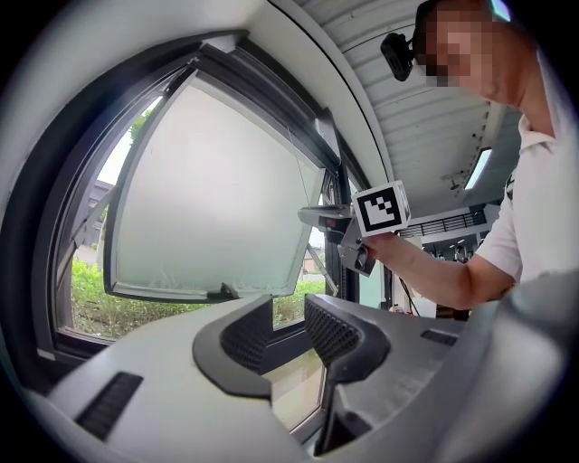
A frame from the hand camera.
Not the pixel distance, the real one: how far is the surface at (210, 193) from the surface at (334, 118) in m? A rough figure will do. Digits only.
1.35

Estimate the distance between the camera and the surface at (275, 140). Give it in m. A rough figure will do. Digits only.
0.56

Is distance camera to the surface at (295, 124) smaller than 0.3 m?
no

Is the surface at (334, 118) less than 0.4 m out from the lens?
no

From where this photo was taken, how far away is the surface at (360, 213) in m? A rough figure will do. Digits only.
0.18

